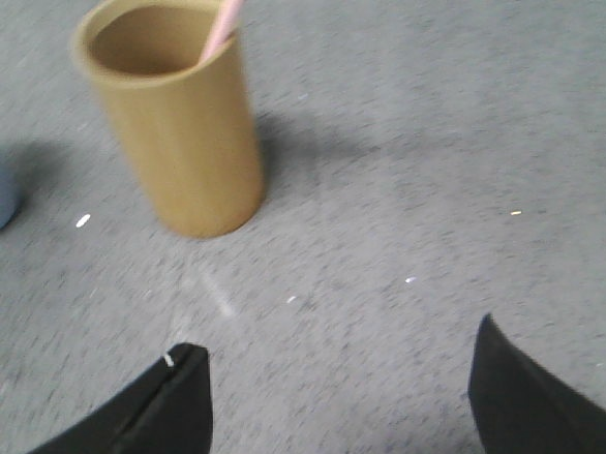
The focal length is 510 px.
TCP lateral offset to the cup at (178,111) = 7.8 centimeters left
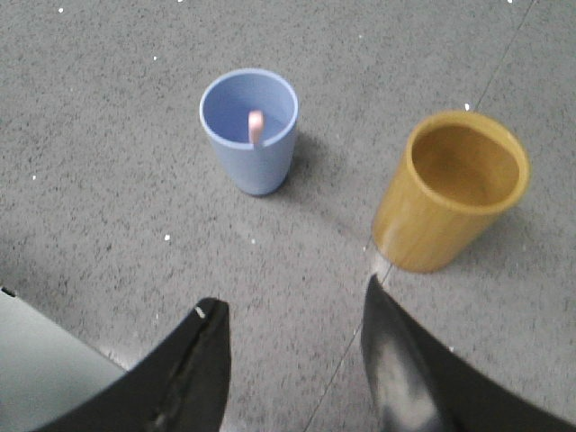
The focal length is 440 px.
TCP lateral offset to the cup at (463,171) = 13.8 centimeters right
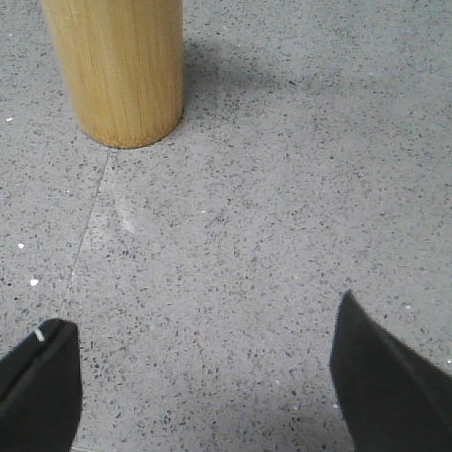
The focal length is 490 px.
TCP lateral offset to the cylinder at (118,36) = 4.5 centimeters left
